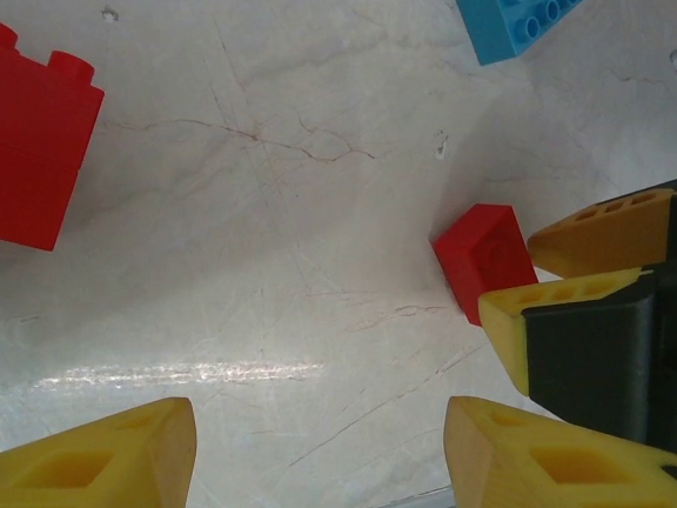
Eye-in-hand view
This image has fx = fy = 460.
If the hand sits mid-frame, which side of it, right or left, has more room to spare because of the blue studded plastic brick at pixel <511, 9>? Left.
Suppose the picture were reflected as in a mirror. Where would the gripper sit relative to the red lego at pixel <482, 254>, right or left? Right.
